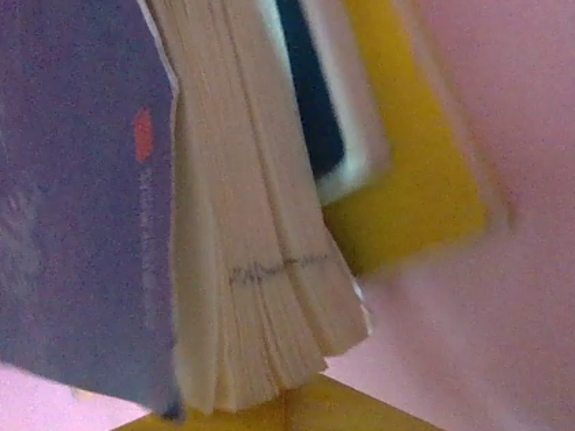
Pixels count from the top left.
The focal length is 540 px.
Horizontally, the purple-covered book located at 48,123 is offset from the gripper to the left.
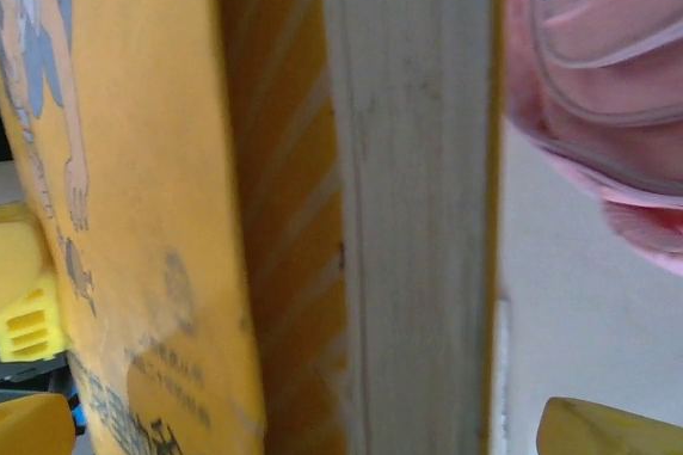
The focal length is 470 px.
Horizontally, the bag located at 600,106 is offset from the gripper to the right.
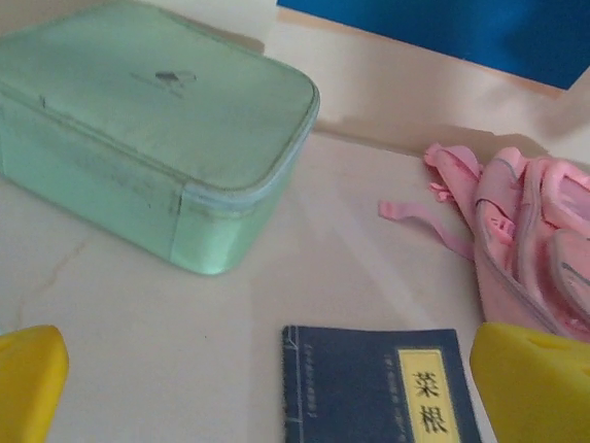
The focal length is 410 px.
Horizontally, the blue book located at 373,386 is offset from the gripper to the right.
